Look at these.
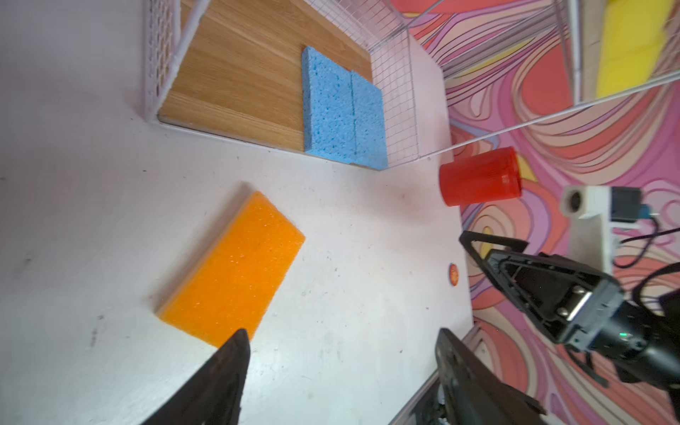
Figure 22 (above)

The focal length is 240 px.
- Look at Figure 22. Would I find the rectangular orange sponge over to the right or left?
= left
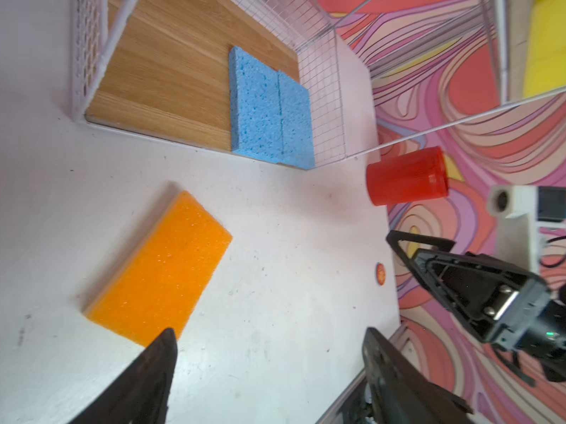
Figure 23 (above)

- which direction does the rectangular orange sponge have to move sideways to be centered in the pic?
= right
